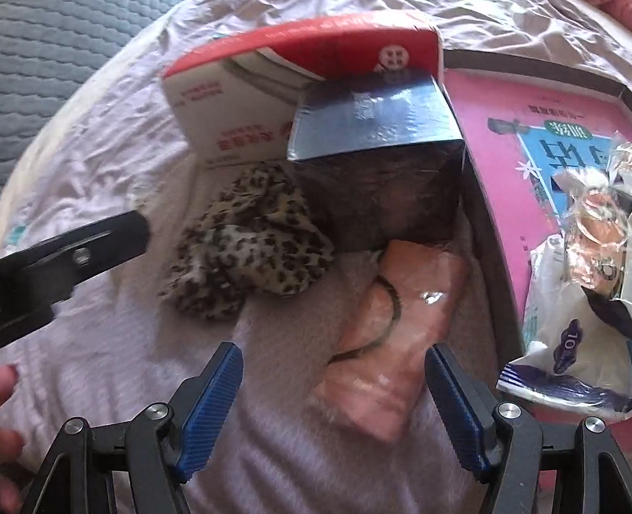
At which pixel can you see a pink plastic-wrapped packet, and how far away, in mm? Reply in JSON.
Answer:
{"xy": [393, 333], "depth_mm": 131}

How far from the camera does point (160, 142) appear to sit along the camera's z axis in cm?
25.7

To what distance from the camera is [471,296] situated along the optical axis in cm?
14.0

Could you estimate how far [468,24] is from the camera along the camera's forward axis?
0.288 metres

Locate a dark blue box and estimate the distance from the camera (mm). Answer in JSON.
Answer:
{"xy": [378, 160], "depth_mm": 123}

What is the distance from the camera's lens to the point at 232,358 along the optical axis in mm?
103

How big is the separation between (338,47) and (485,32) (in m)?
0.271

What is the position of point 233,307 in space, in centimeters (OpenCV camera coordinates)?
(-4.2, 2.5, 15.5)

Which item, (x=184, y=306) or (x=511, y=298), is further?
(x=184, y=306)

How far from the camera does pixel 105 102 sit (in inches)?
13.47

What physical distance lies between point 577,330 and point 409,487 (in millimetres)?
94

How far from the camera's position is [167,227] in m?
0.201

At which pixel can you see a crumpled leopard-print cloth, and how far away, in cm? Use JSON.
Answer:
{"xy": [251, 247], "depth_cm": 14.9}

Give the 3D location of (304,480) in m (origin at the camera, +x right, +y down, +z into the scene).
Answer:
(-0.007, 0.099, 0.114)

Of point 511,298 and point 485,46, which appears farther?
point 485,46

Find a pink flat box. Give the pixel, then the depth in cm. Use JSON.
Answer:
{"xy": [526, 119], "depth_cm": 18.5}

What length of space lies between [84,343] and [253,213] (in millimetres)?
147

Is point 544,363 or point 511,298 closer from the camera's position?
point 544,363

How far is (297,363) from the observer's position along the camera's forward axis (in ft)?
0.469

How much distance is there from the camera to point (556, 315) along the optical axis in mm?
79

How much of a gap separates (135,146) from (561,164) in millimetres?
368
